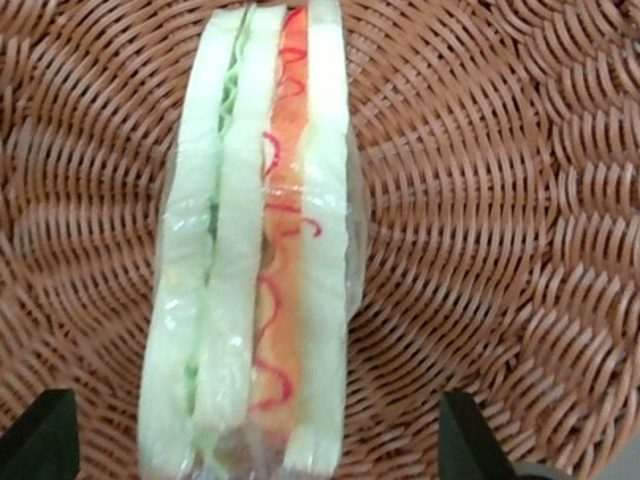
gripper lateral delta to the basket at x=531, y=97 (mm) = 97 to the right
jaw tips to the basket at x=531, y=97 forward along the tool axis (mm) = 82
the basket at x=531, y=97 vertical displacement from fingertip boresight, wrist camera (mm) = 80 up
